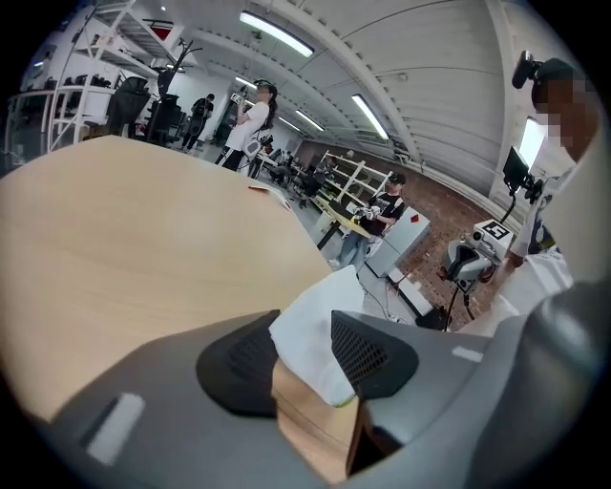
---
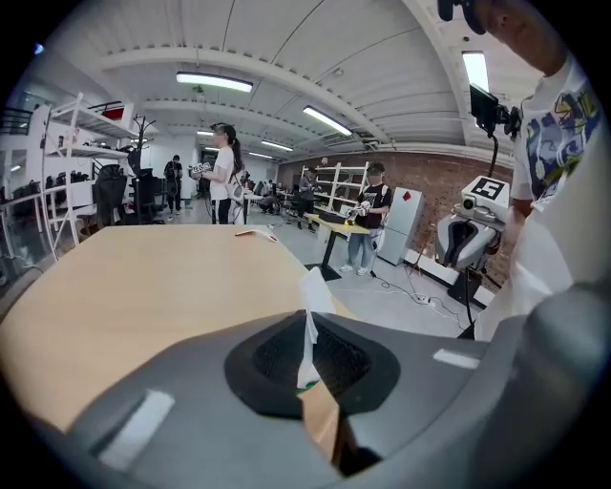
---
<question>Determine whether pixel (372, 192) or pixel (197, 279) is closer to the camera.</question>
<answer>pixel (197, 279)</answer>
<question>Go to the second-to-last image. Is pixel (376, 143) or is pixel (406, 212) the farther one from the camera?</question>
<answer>pixel (376, 143)</answer>
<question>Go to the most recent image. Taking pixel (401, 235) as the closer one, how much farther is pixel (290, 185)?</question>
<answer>8.3ft</answer>
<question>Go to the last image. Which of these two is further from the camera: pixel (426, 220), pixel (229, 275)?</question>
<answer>pixel (426, 220)</answer>
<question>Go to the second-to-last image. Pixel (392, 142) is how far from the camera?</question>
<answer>9.2ft</answer>
